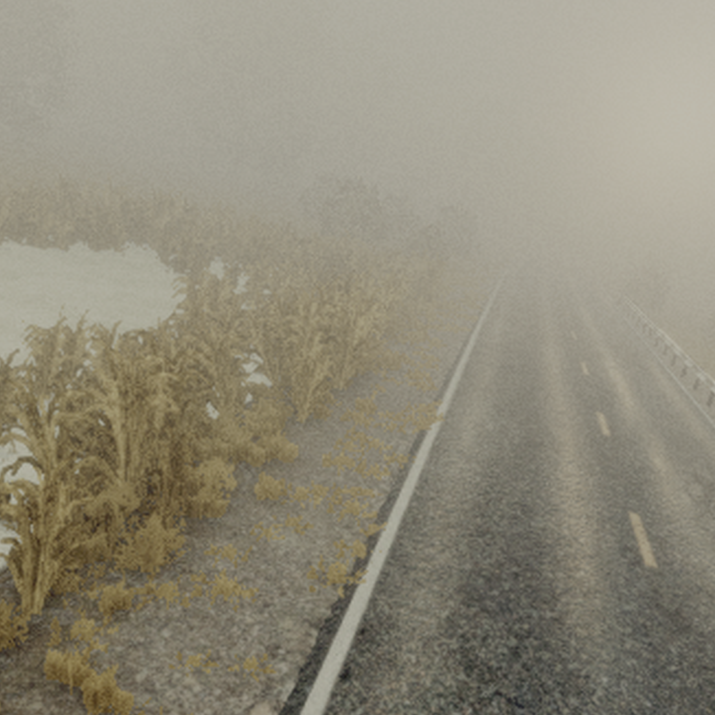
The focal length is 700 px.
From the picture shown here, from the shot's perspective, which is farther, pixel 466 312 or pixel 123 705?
pixel 466 312

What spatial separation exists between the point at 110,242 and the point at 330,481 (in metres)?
17.0

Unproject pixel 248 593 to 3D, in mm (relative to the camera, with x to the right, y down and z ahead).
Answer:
(-1083, 2501, 7642)

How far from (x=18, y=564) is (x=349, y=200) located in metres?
33.8

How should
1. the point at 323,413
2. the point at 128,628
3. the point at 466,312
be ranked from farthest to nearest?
the point at 466,312, the point at 323,413, the point at 128,628

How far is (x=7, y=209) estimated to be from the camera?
21598mm

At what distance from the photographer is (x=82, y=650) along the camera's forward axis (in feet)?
21.4

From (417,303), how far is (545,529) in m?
16.2

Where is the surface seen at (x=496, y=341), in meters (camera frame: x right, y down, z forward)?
(4.70, -0.53, 22.66)

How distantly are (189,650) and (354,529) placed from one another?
3.07 metres

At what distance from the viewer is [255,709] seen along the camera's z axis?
612 centimetres

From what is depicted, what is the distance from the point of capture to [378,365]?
17422mm

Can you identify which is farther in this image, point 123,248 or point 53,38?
point 53,38

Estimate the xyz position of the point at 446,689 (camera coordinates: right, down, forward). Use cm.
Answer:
(86, 308, 641)

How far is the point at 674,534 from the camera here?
1054 centimetres

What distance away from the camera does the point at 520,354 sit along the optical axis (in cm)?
2133

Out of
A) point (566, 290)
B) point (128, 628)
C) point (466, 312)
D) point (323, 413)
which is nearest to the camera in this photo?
point (128, 628)

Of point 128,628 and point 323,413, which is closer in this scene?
point 128,628

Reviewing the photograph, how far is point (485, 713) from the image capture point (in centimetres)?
616

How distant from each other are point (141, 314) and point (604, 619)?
51.6ft
